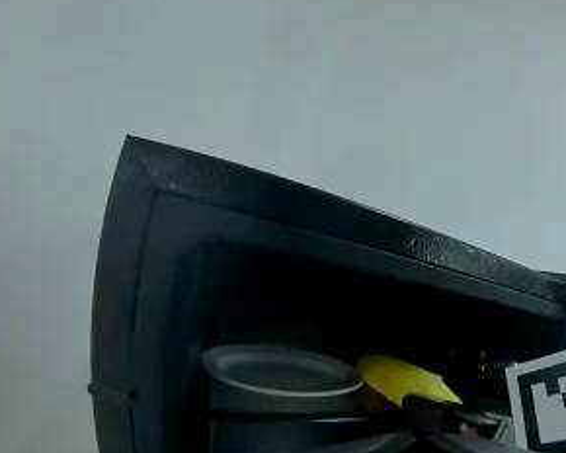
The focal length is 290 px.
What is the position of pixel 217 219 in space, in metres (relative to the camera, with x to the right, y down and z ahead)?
(-0.029, -0.003, 0.142)

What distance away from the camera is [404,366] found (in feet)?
0.898

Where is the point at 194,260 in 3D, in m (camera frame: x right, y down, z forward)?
(-0.041, 0.015, 0.145)

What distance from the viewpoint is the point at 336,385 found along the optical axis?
278mm

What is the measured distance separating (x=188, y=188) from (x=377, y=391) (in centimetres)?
26.6

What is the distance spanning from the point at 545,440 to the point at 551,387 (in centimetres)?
3.0

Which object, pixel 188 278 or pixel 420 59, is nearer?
pixel 188 278

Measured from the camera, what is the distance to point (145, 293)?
5.35 inches

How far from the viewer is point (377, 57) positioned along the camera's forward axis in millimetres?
543

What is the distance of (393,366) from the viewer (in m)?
0.280

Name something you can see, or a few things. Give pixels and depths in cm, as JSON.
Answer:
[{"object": "round plate", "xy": [280, 368], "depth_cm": 32.6}, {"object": "corn", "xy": [404, 379], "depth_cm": 25.7}]

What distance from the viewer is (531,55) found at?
0.500m

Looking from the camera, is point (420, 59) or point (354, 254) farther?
point (420, 59)

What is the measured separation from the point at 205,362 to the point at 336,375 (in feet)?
0.460

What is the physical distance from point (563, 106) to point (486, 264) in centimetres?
68.2

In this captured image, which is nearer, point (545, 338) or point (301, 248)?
point (301, 248)

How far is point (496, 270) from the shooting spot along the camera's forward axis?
15.9 cm

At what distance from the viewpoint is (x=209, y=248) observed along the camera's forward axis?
0.144 meters
